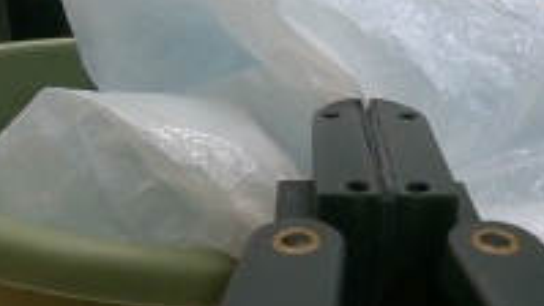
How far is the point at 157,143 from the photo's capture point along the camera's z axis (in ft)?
0.40

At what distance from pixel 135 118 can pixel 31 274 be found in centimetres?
3.6

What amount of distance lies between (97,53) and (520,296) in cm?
14.7

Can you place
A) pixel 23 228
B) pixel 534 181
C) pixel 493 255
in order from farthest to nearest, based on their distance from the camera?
pixel 534 181 > pixel 23 228 > pixel 493 255

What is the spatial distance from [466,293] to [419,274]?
1.8 centimetres

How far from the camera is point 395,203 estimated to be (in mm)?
86

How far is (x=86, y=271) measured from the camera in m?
0.11

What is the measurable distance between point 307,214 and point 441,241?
0.02 m

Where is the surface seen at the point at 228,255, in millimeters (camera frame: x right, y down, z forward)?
(-8, 19, 110)

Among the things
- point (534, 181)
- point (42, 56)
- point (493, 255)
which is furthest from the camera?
point (42, 56)

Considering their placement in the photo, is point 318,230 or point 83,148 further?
point 83,148

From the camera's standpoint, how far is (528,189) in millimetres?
144

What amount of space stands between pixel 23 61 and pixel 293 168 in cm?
16.8

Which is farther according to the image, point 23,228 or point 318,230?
point 23,228

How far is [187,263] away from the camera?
4.39 inches

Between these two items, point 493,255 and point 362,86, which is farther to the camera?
point 362,86

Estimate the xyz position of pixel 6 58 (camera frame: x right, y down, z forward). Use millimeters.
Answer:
(-107, -38, 251)

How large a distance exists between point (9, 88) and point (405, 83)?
175 millimetres

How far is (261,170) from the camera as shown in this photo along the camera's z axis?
12.2cm

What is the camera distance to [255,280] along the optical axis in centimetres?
7.1

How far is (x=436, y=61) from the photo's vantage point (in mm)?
157

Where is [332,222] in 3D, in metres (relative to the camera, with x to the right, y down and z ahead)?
(0.009, 0.010, 0.088)

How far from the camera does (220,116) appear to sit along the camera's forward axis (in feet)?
0.46
